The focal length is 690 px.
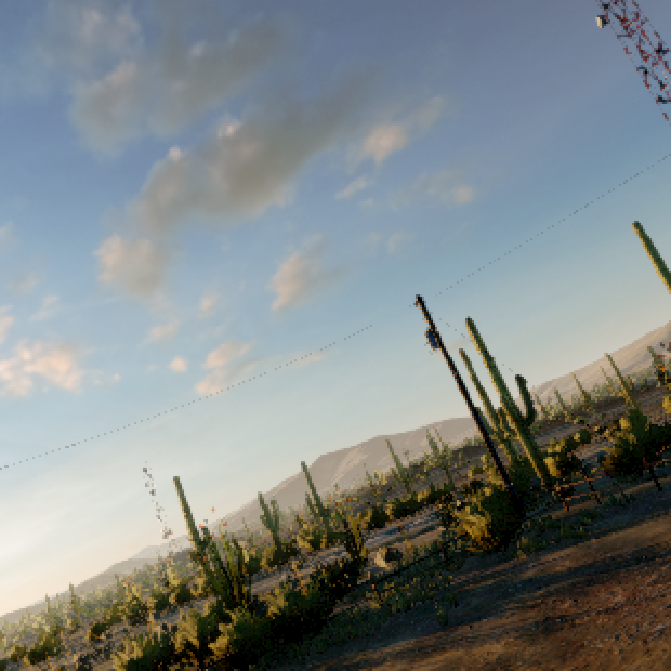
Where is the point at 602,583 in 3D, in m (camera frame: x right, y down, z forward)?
(4.99, 4.61, 13.36)

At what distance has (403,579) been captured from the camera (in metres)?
22.7

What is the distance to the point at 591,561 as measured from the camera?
15465mm

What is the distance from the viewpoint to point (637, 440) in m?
29.4

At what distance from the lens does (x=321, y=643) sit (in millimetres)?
17418

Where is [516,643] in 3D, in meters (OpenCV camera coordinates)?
(2.92, 4.97, 11.60)

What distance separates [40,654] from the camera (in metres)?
62.4

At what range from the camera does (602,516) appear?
2032 centimetres

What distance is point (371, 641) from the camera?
1639 cm

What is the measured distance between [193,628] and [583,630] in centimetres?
1665

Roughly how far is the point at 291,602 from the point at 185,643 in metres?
5.72

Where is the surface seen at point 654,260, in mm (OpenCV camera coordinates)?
(13911, -3308, 30254)

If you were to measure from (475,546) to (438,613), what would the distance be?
757 cm

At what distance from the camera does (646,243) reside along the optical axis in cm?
3034

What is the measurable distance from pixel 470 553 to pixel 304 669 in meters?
8.33

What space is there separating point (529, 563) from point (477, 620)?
4.26 metres

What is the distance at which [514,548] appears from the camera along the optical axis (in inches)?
842
